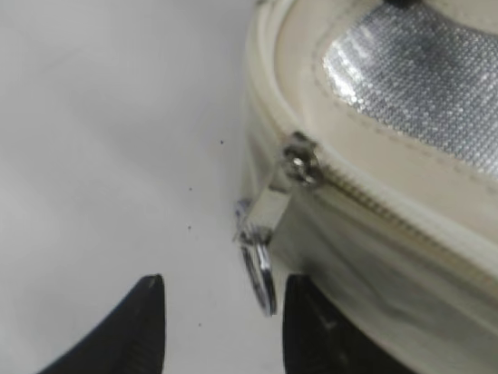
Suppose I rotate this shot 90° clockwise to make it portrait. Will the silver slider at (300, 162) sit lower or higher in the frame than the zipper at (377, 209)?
Higher.
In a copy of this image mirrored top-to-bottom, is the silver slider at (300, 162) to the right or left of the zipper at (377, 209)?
Left.
